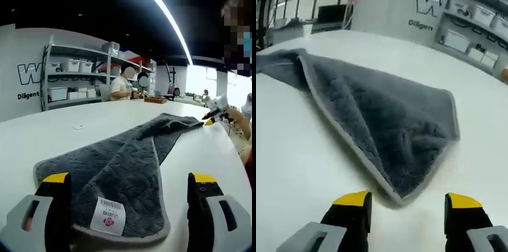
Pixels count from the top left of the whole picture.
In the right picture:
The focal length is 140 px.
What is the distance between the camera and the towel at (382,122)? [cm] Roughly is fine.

18cm

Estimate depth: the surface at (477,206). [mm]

68mm

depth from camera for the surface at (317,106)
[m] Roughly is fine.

0.22m

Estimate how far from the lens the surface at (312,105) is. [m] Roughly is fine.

0.22m

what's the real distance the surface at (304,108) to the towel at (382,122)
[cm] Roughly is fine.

13cm

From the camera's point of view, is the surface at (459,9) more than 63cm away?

Yes

